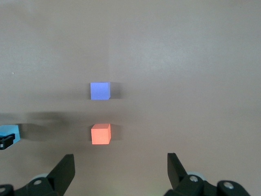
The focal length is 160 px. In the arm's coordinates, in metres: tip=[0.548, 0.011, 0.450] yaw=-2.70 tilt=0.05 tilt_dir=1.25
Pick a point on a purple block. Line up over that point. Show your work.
Purple block: pixel (100, 90)
Spot straight below the gripper: (131, 96)
Error right in the picture ≈ -0.106 m
Error up in the picture ≈ 0.028 m
Picture right, in the arm's axes = (cos(yaw), sin(yaw)) = (cos(-2.70), sin(-2.70)) = (-0.904, -0.427)
Picture up, in the arm's axes = (-sin(yaw), cos(yaw)) = (0.427, -0.904)
Move = error right × picture right + error up × picture up = -0.106 × (-0.904, -0.427) + 0.028 × (0.427, -0.904) = (0.108, 0.020) m
Goal = tip + move = (0.548, 0.011) + (0.108, 0.020) = (0.656, 0.031) m
Distance to move = √(0.108² + 0.020²) = 0.110 m
Lined up before moving (within 0.02 m)? 0.110 ≥ 0.02, so no
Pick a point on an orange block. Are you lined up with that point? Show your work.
Orange block: pixel (101, 133)
Spot straight below the gripper: (131, 96)
Error right in the picture ≈ -0.112 m
Error up in the picture ≈ -0.130 m
Picture right, in the arm's axes = (cos(yaw), sin(yaw)) = (cos(-2.70), sin(-2.70)) = (-0.904, -0.427)
Picture up, in the arm's axes = (-sin(yaw), cos(yaw)) = (0.427, -0.904)
Move = error right × picture right + error up × picture up = -0.112 × (-0.904, -0.427) + (-0.130) × (0.427, -0.904) = (0.046, 0.165) m
Goal = tip + move = (0.548, 0.011) + (0.046, 0.165) = (0.594, 0.176) m
Distance to move = √(0.046² + 0.165²) = 0.171 m
Lined up (within 0.02 m)? 0.171 ≥ 0.02, so no
